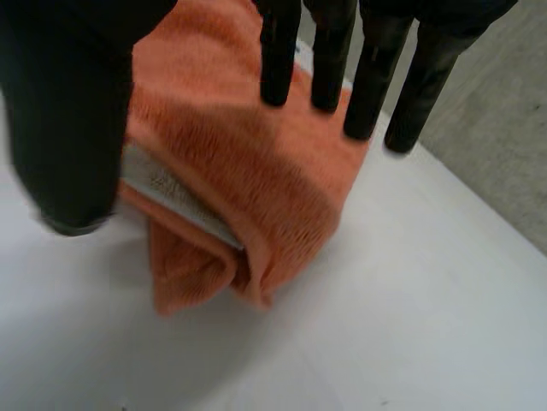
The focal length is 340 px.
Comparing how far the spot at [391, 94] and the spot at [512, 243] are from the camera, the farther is the spot at [391, 94].
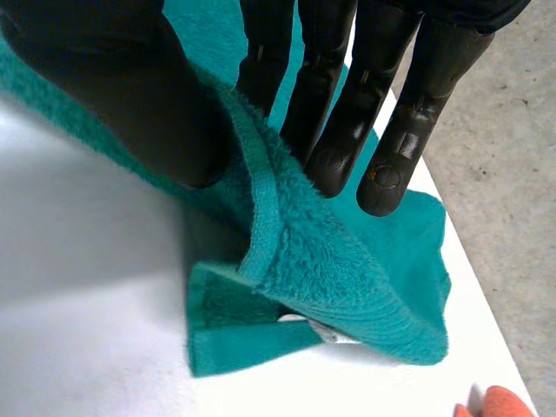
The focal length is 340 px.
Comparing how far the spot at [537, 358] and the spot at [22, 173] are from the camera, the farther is the spot at [537, 358].
